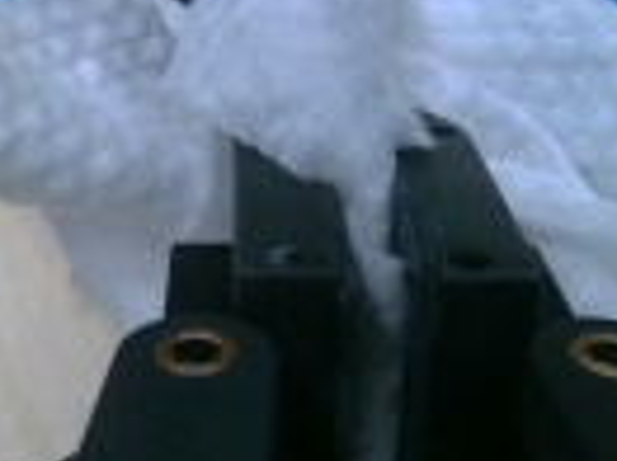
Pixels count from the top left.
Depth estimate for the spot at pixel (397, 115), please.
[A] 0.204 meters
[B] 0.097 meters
B
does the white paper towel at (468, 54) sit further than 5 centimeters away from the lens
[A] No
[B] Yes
B
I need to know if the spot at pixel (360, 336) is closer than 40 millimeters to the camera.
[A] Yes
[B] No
B
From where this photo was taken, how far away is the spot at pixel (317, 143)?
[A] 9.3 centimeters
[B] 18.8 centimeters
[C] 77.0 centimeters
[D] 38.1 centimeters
A
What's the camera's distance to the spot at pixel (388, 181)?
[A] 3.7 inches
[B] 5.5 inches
A
